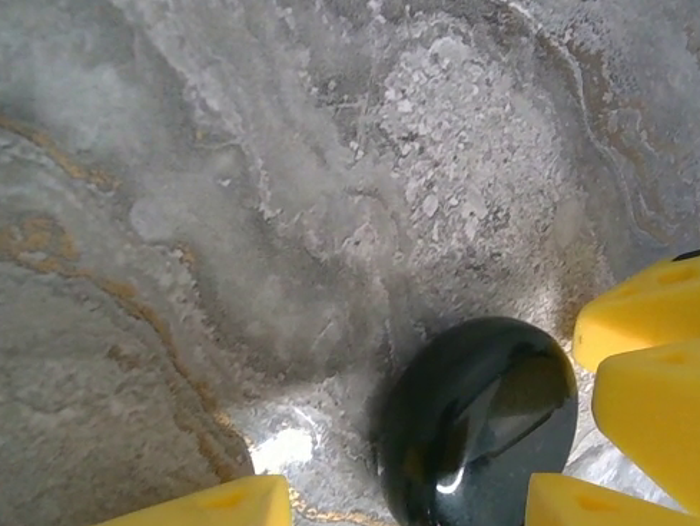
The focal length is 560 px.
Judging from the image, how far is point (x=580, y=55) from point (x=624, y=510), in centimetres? 9.9
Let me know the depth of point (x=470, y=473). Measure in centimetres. 9.8
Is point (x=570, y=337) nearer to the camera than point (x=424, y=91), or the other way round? point (x=424, y=91)
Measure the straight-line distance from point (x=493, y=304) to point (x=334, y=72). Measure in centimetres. 6.2
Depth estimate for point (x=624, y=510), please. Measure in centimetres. 7.0
